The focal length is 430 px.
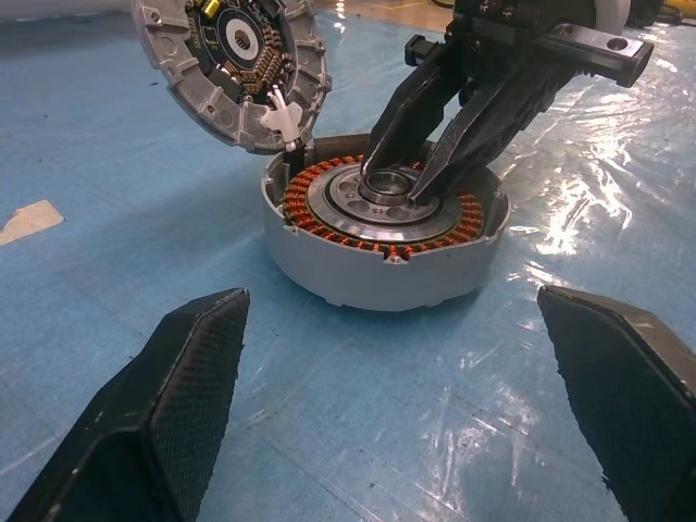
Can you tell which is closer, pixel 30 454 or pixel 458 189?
pixel 30 454

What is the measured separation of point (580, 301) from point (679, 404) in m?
0.025

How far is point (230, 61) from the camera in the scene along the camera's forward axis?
15.6 centimetres

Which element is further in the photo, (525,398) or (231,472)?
(525,398)

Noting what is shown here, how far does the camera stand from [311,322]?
6.07 inches

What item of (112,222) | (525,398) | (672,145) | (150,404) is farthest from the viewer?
(672,145)

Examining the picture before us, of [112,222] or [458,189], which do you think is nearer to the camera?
[458,189]

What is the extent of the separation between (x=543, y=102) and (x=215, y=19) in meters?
0.126

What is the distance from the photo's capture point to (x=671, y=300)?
177 mm

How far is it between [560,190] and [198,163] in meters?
0.208

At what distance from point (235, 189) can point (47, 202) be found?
3.57 inches

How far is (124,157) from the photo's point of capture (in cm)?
25.2

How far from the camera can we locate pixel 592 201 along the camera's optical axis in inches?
9.33

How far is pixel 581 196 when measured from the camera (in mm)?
241

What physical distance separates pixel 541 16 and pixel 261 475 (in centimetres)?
17.1

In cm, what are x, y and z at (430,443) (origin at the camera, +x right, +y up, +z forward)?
(2.3, -4.9, 12.1)

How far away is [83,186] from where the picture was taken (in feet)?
0.730

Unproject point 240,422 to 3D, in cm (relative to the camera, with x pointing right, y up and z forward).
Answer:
(-3.1, -4.4, 12.3)

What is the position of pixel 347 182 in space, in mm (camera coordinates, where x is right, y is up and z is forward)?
(0, 32, 162)

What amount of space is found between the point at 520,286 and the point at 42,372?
173 millimetres

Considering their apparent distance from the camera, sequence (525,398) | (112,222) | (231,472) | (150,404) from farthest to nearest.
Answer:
1. (112,222)
2. (525,398)
3. (231,472)
4. (150,404)

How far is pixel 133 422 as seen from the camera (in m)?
0.057

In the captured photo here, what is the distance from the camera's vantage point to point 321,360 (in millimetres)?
142
